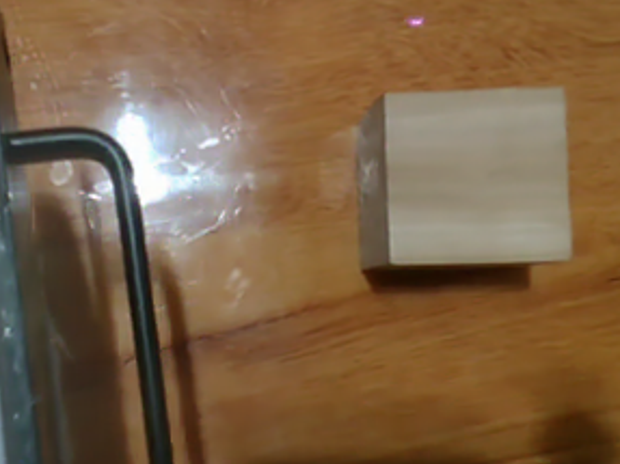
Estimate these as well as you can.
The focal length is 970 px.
The physical width of the wooden cube comes out to 7.0 centimetres.
The wooden cube sits 32.4 centimetres from the camera.
